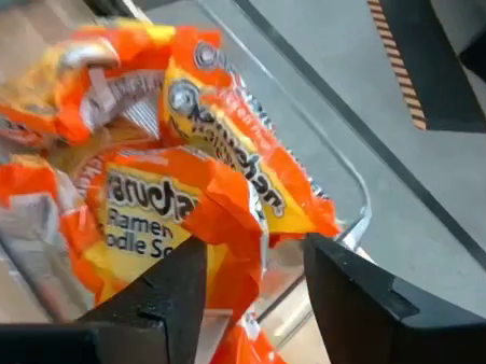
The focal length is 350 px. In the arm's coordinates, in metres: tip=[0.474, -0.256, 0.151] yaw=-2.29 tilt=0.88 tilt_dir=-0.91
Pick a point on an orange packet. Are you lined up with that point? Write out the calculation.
Orange packet: at (211, 205)
Going straight down, the gripper lands at: (263, 253)
Gap right in the image ≈ -0.018 m
Gap up in the image ≈ 0.010 m
Image right, in the arm's axes = (cos(yaw), sin(yaw)) = (cos(-2.29), sin(-2.29)) = (-0.659, -0.752)
Image up, in the arm's axes = (-sin(yaw), cos(yaw)) = (0.752, -0.659)
Move = gap right * image right + gap up * image up = -0.018 * (-0.659, -0.752) + 0.010 * (0.752, -0.659) = (0.019, 0.007) m
New position = tip + move = (0.474, -0.256) + (0.019, 0.007) = (0.493, -0.249) m
Distance to move = sqrt(0.019^2 + 0.007^2) = 0.02025 m
Lined up (within 0.02 m)? 0.02025 >= 0.02, so no
